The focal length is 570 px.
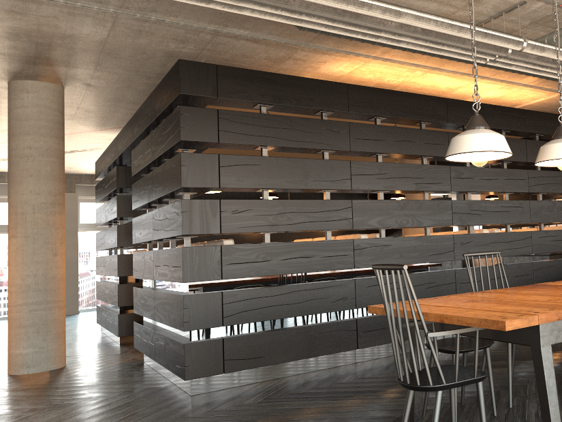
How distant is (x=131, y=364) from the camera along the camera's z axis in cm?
703

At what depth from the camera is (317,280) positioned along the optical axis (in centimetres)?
554

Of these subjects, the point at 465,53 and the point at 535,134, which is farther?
the point at 535,134

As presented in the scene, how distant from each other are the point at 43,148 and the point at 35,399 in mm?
2795

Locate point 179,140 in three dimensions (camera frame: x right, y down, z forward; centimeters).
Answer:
(-77, -58, 521)

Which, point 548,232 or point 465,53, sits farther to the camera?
point 548,232

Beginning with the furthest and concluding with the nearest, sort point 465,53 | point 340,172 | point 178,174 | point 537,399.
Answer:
1. point 340,172
2. point 178,174
3. point 465,53
4. point 537,399

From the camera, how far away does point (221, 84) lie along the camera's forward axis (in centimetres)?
532

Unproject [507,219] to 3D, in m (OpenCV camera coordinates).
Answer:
(2.60, 0.10, 6.35)

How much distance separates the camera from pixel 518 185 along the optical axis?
6.44 metres

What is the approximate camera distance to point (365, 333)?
18.4 ft

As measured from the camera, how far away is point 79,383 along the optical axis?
246 inches

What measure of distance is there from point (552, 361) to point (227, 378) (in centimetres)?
342

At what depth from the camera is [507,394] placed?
12.5 ft

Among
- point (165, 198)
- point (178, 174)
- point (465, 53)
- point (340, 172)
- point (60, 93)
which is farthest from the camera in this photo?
point (60, 93)

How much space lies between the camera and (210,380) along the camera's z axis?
5.16 metres

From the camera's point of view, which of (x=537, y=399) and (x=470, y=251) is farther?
(x=470, y=251)

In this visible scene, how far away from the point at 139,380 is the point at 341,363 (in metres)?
1.84

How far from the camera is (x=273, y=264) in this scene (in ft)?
17.6

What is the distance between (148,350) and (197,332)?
1511 millimetres

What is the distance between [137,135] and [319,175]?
2399mm

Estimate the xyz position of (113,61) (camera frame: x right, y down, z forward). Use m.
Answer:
(-1.56, -1.49, 6.53)

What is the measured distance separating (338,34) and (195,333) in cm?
268
